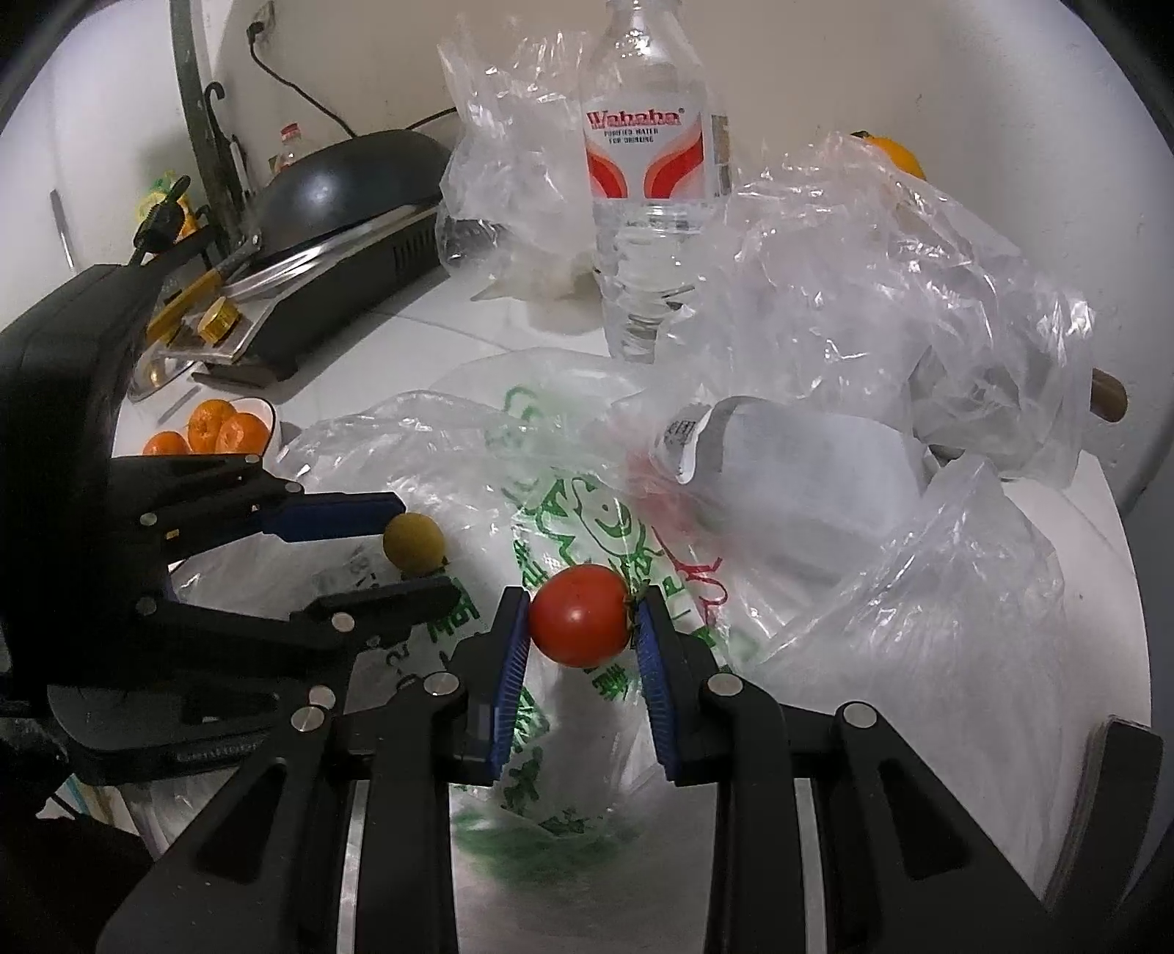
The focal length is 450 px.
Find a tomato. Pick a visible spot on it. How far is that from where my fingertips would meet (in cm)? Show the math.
Where the fingertips would meet: pixel (584, 603), depth: about 12.9 cm
Tomato: pixel (580, 615), depth: about 10.7 cm
Ahead = object depth - fingertip depth = 10.7 - 12.9 = -2.2 cm
Right of the fingertips: about -0.1 cm
Down from the fingertips: about -0.3 cm
Straight-line distance = sqrt(ahead^2 + right^2 + down^2) = sqrt((-2.2)^2 + (-0.1)^2 + (-0.3)^2) = 2.2 cm
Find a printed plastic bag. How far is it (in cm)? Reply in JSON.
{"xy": [588, 514], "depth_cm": 17.1}
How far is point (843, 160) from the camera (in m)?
0.101
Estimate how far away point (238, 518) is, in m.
0.126
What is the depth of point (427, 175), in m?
0.393
